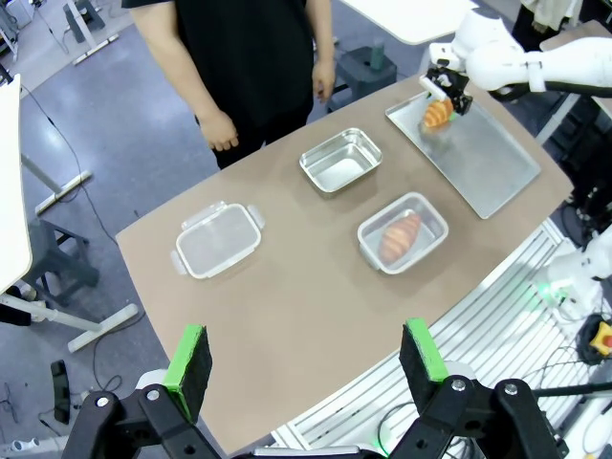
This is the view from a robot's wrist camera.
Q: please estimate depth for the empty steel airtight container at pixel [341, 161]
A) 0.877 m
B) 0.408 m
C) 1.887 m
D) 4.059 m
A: A)
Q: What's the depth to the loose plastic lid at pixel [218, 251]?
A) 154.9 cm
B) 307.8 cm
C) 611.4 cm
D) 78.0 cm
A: D)
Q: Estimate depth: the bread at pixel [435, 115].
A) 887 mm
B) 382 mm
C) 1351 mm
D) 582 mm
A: A)
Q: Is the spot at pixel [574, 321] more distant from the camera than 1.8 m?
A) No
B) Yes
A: A)
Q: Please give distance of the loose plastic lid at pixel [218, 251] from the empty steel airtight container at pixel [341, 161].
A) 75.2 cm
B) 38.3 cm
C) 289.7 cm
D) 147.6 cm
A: B)
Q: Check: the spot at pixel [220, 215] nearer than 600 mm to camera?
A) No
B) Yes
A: A)
